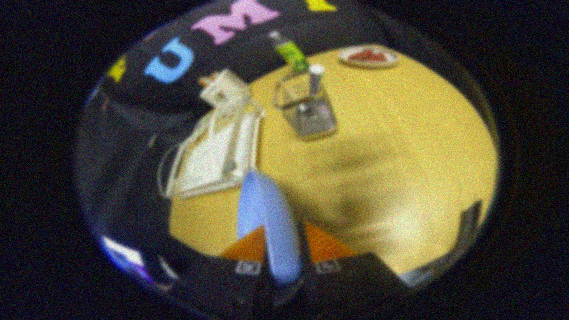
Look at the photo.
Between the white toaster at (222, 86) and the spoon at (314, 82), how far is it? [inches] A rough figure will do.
15 in

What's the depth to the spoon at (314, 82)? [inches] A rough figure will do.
4 in

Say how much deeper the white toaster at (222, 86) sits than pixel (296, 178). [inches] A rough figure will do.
5 in

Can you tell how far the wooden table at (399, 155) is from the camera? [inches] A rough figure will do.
6 in

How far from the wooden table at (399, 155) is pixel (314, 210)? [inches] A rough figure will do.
6 in

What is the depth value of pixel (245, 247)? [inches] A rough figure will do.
3 in

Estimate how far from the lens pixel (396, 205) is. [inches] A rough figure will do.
5 in

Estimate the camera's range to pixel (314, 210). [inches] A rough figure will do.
7 in

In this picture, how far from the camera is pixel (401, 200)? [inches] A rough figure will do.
5 in

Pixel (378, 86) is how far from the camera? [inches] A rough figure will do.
9 in

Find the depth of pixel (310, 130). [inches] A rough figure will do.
9 in

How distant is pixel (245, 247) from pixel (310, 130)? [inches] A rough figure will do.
8 in

